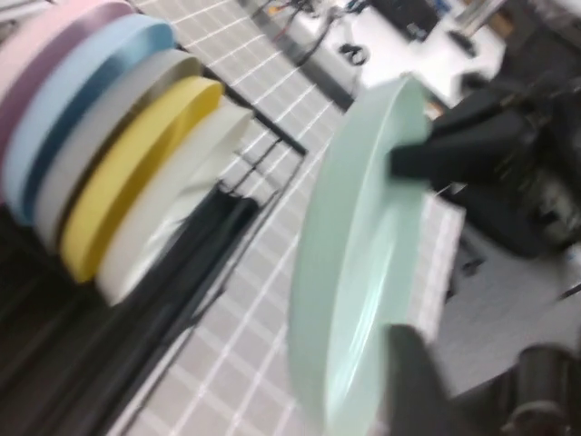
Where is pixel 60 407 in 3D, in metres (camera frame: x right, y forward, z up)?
(-0.159, 0.388, -0.128)

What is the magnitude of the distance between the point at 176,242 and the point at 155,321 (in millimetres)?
86

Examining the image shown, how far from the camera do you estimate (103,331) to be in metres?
0.434

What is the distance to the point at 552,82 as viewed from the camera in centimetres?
29.3

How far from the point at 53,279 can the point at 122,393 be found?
10.5cm

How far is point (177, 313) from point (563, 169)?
0.327 metres

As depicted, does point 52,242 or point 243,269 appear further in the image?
point 243,269

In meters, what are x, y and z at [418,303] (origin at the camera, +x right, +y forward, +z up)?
(0.172, 0.722, -0.104)

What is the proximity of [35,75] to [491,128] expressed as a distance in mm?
286

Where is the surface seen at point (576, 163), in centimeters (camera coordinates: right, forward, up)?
(14.2, 27.1, 3.1)

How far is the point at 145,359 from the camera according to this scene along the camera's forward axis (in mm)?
446

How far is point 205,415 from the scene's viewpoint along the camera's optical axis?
0.459 metres

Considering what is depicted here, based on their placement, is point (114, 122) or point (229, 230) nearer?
point (114, 122)

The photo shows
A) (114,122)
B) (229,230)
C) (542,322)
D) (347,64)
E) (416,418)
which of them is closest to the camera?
(416,418)

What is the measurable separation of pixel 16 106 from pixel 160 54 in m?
0.101

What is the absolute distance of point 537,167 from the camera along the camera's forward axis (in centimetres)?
29.3

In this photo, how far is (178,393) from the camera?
1.502 feet

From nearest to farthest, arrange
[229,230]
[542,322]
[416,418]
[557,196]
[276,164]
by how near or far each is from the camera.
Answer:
1. [416,418]
2. [557,196]
3. [229,230]
4. [276,164]
5. [542,322]

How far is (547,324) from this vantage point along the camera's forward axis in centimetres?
224.0

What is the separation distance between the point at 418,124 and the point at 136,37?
8.09 inches

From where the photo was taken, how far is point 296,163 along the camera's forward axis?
29.51 inches

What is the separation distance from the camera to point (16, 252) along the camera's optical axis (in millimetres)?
431

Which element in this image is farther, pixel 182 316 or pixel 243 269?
pixel 243 269
